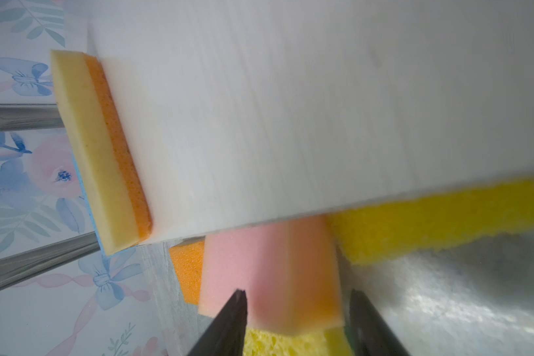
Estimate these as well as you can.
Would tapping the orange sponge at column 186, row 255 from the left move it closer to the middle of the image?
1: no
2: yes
2
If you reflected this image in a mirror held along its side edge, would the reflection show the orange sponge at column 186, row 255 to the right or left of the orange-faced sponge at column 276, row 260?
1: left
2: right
2
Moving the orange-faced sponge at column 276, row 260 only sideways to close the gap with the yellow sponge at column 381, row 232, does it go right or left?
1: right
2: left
1
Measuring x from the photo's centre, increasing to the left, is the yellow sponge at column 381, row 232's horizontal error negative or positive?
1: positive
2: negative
2
